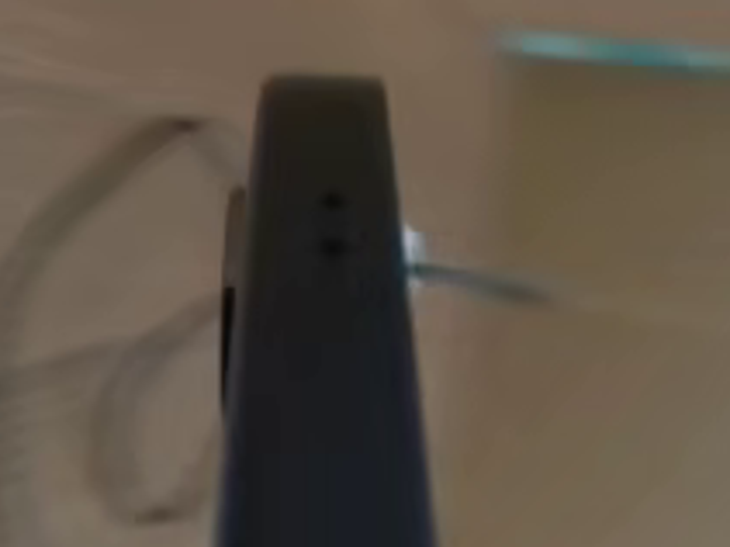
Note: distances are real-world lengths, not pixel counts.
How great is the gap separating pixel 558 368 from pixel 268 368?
0.982 meters

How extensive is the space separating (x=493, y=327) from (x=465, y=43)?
28.0 centimetres

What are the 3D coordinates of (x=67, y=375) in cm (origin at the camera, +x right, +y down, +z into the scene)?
(-12.4, 4.2, 45.8)

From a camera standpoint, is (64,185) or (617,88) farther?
(617,88)

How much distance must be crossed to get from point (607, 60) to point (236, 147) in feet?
1.804

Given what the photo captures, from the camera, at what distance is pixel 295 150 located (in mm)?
106

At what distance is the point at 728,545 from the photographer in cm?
99.2

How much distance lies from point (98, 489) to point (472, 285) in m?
0.612

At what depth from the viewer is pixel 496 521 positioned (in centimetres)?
106.0

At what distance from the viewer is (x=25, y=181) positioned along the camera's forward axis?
417 mm

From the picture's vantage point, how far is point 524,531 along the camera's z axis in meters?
1.051

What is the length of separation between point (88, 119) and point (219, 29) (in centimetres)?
11.4

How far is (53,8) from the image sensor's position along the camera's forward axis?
421 millimetres

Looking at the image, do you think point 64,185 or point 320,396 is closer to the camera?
point 320,396

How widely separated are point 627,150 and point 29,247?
71.0 centimetres

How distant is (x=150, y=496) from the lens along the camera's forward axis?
21.26 inches

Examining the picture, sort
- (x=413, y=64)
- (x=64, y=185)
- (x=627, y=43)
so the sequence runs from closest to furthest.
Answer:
(x=64, y=185) < (x=413, y=64) < (x=627, y=43)

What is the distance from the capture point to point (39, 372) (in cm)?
43.9

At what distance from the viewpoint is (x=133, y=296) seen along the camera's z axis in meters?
0.501

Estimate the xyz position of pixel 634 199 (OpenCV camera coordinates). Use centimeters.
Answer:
(23.2, -6.2, 102.8)

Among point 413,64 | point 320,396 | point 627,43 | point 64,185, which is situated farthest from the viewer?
point 627,43

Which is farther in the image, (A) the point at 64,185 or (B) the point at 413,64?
(B) the point at 413,64

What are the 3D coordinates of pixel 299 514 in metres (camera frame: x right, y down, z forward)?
(-0.004, 0.016, 0.074)
